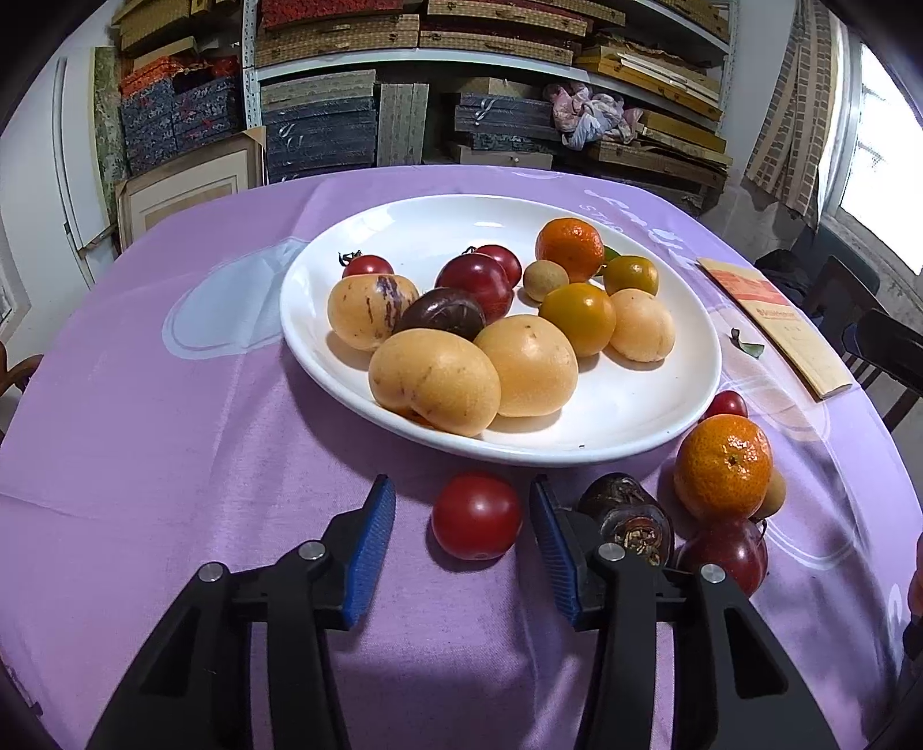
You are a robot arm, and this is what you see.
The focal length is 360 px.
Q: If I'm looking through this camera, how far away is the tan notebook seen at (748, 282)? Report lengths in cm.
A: 30.8 centimeters
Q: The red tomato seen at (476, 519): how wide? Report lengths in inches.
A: 1.1 inches
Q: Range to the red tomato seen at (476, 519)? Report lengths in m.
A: 0.106 meters
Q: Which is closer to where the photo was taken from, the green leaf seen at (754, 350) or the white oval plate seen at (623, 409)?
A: the white oval plate
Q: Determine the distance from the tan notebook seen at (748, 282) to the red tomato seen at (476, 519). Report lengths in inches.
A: 16.9 inches
